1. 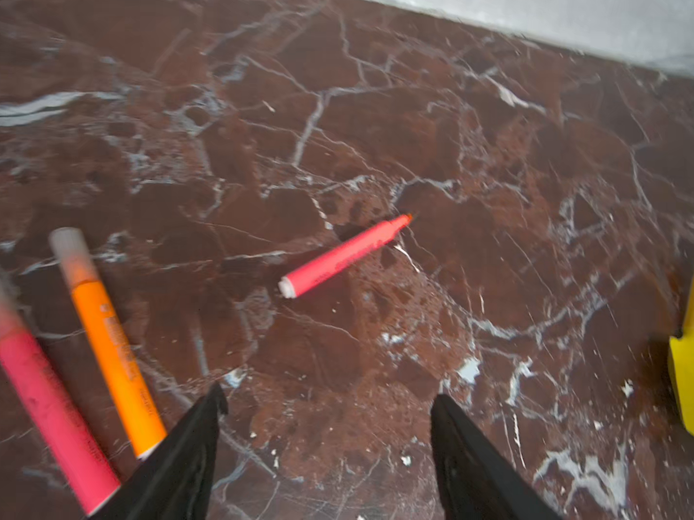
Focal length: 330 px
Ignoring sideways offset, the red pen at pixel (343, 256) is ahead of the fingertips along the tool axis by 14.3 cm.
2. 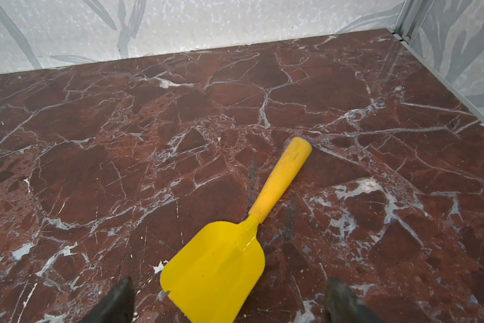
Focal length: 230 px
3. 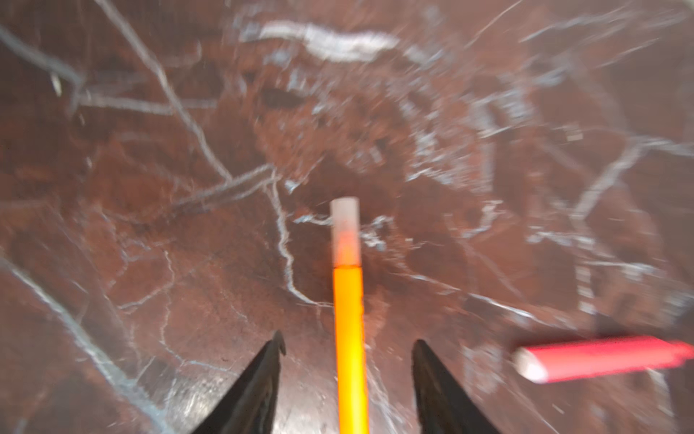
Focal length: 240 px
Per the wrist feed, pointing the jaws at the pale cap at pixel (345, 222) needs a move up.
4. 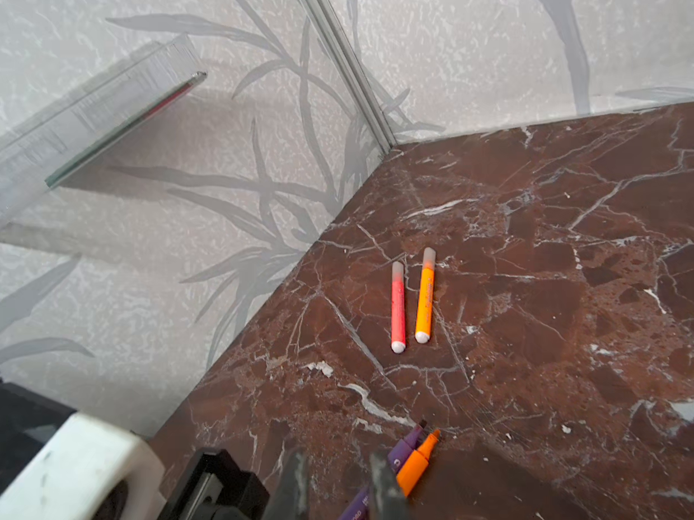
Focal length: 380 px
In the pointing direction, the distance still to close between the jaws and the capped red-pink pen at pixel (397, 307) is 32.2 cm.
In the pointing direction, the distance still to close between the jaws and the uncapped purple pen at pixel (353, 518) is 12.9 cm.
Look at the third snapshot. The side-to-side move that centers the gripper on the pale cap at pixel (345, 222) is 0.1 cm right.
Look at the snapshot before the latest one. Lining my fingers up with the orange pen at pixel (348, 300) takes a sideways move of 0.2 cm right.
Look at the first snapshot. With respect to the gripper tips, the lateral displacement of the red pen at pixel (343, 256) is 1.7 cm right.
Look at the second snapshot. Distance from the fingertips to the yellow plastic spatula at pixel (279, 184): 15.9 cm.
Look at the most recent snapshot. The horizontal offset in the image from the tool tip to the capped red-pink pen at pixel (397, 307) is 8.4 cm right.
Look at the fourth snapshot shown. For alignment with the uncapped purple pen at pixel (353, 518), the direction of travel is right.
